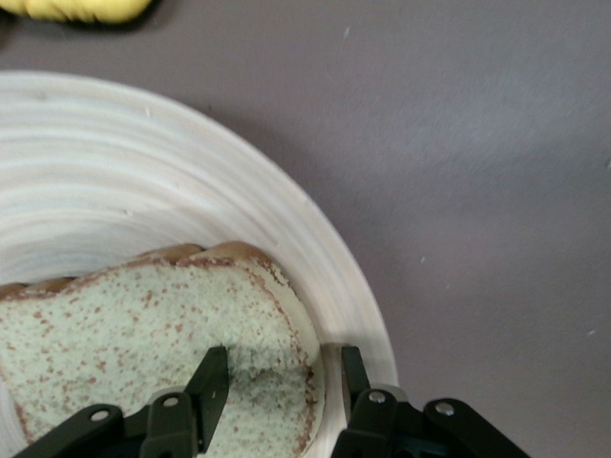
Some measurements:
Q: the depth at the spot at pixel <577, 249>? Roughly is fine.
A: ~7in
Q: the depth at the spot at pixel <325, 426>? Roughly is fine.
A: ~7in
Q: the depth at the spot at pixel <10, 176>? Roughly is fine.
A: ~6in
